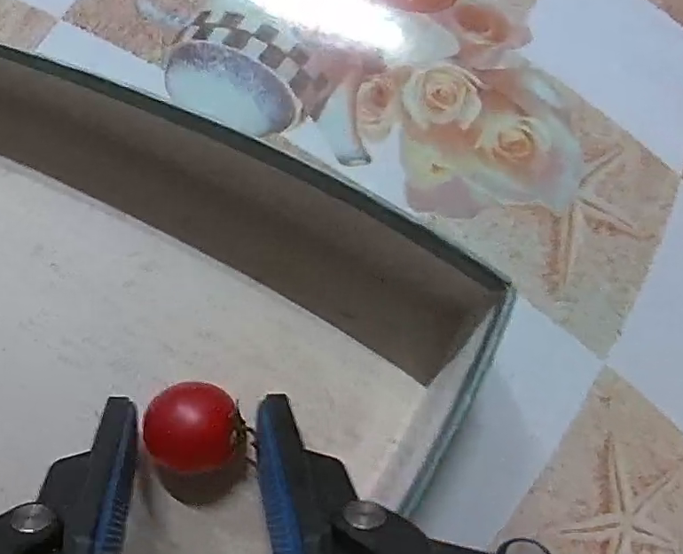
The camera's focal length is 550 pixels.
The shallow white box @ (x=47, y=240) is at a depth of 5.3 inches.
Seen from the camera, the surface at (x=271, y=378) lies at a depth of 5.2 inches.
A string stretched from the surface at (x=225, y=532) to the shallow white box @ (x=47, y=240) would measure 3.6 inches.
The camera's distance to the surface at (x=225, y=532) comes out to 4.8 inches.
